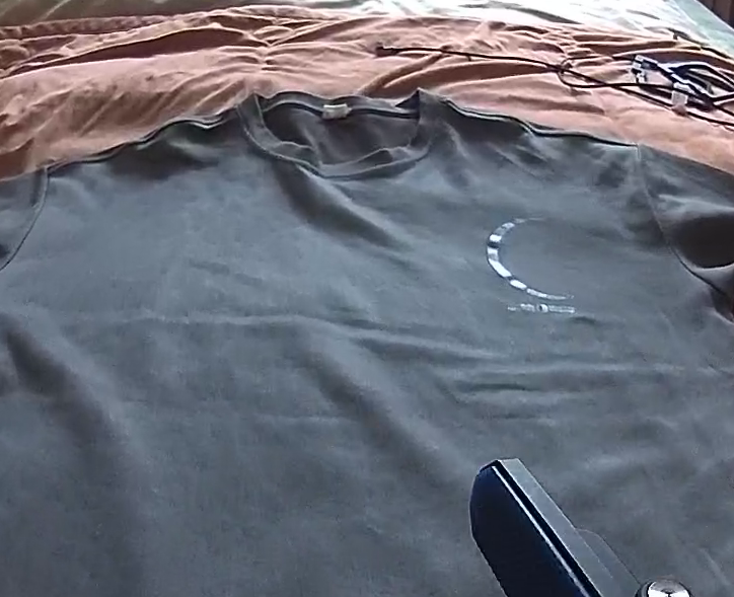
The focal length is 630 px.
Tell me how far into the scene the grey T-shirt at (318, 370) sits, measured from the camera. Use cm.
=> about 37.5 cm
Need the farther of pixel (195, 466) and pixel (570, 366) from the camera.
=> pixel (570, 366)
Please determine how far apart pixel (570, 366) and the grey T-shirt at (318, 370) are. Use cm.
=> about 15.4 cm
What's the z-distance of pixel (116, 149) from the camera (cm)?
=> about 58.3 cm
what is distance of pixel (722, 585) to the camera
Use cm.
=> about 25.7 cm
